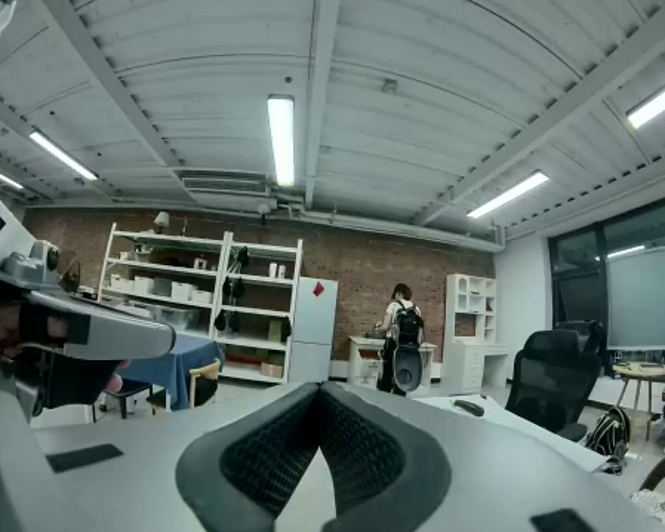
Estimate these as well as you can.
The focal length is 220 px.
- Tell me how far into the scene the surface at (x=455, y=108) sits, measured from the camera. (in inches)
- Around 64.5 in
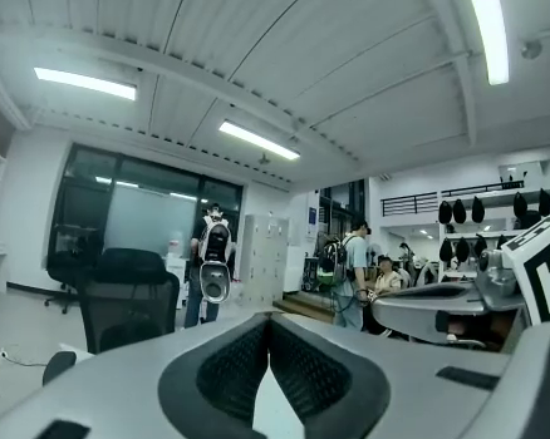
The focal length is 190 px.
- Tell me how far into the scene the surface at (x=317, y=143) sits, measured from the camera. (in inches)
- Around 101.6 in
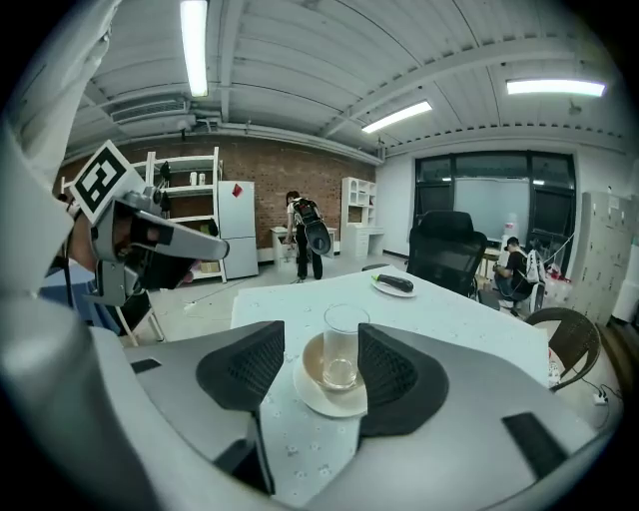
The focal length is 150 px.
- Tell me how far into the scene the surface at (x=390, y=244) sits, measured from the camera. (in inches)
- Around 149.0 in
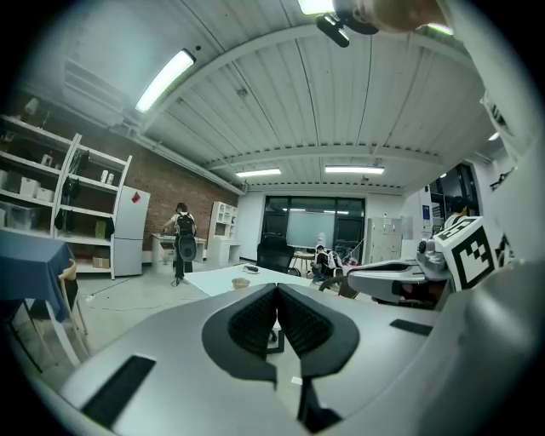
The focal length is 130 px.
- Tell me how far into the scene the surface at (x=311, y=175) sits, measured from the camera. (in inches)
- Around 140.4 in
